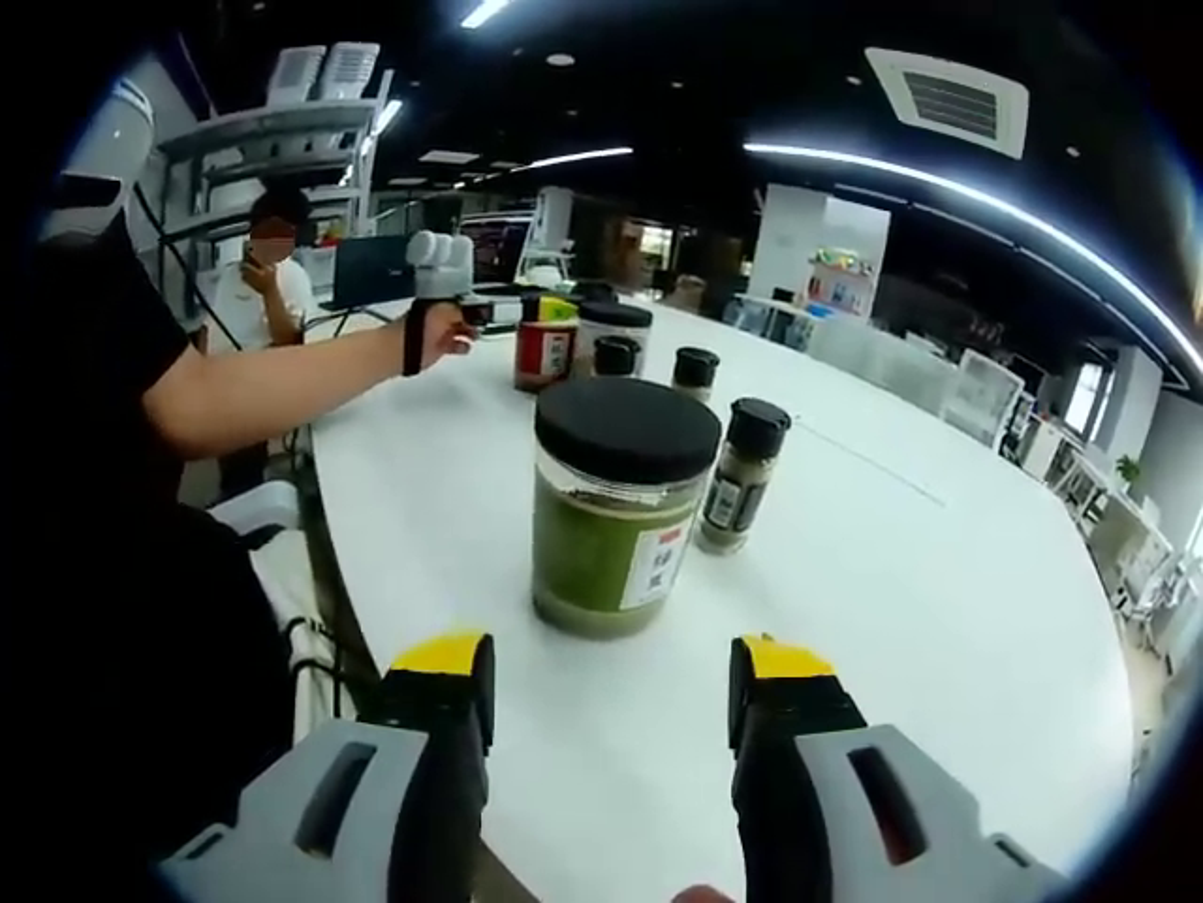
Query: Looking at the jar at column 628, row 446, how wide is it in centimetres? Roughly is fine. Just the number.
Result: 7
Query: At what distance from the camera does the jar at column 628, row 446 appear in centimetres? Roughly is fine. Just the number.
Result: 15
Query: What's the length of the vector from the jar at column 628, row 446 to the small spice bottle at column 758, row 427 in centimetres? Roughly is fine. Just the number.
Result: 12
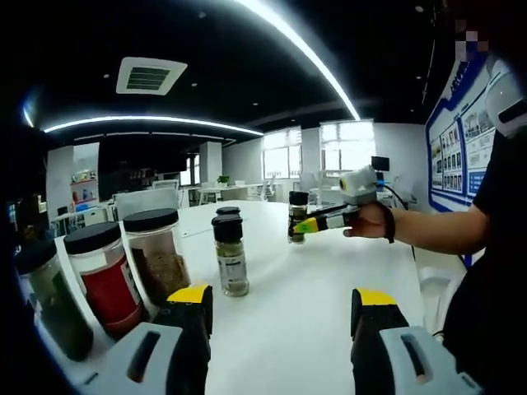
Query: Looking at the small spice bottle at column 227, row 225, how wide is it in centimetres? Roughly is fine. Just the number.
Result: 3
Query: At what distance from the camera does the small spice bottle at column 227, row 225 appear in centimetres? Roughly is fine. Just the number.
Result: 20
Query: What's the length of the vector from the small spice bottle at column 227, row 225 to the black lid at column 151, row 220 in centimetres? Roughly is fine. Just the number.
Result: 9
